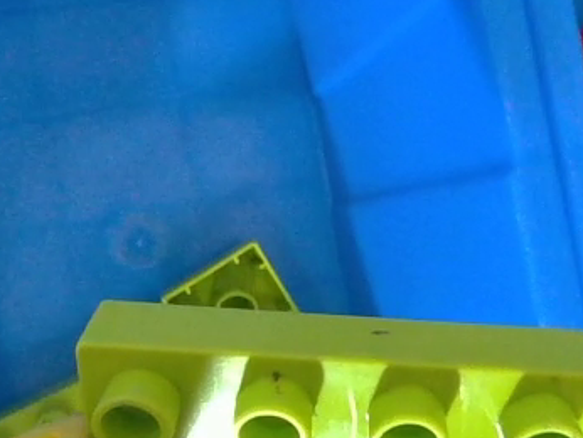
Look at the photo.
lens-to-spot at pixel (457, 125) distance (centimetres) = 13.3
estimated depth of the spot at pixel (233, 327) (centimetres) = 8.2
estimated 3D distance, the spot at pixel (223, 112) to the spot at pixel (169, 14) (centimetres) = 3.5
